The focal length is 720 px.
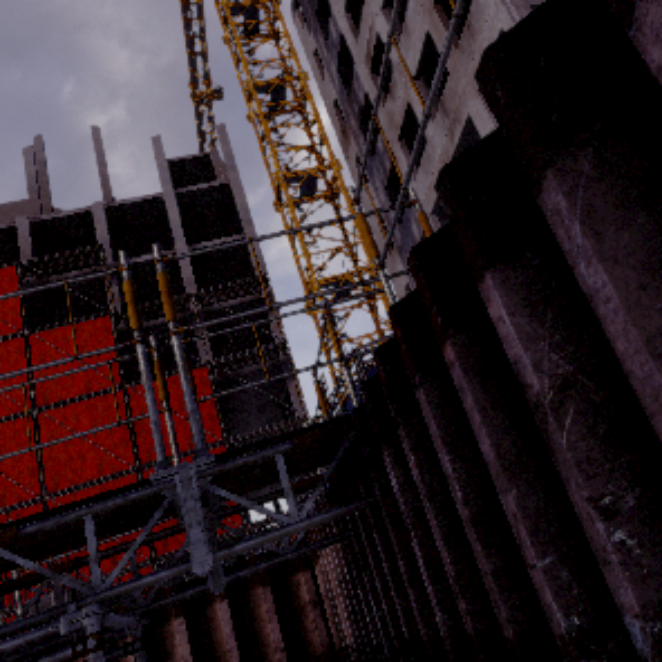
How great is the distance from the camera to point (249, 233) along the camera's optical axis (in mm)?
42461

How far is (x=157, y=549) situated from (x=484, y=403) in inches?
1346

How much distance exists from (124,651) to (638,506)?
443cm

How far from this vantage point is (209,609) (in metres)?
9.38

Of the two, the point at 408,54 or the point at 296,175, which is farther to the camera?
the point at 296,175

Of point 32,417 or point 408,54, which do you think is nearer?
point 408,54

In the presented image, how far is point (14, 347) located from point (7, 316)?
68.2 inches

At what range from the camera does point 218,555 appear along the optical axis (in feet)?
13.5

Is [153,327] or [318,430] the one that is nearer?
[318,430]

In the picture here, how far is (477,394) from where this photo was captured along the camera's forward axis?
2302 millimetres

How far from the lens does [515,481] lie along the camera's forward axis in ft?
7.24

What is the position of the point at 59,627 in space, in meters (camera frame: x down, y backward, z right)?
(1.37, -3.89, -1.27)

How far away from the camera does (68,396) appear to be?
1433 inches

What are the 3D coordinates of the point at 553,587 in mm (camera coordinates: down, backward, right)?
(701, -2120, 635)

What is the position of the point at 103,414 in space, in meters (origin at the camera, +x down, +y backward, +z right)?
(3.61, -36.23, -10.50)

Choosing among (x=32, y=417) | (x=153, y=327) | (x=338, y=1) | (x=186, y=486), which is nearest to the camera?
(x=186, y=486)

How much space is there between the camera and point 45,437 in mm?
35707

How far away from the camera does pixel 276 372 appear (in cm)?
4130

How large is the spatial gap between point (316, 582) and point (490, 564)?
7227mm

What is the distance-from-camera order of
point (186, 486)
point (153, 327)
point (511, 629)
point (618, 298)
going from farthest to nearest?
point (153, 327)
point (186, 486)
point (511, 629)
point (618, 298)

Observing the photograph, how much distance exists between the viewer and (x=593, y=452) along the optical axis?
1.71m

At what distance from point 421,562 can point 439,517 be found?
1.82 feet

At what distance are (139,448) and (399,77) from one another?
20.8 meters
